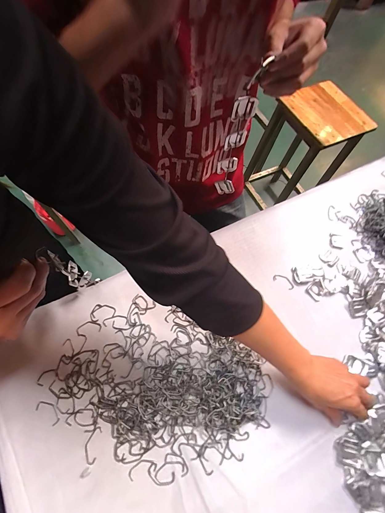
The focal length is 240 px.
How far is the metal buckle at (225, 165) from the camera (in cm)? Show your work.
Edge pixels: (216, 167), (237, 164)
Real span ≈ 3.7 cm
Apparent span = √((237 - 216)² + (167 - 164)²) = 21 px
Depth = focal length × real span / apparent span = 240 × 3.7 / 21 = 42.3 cm
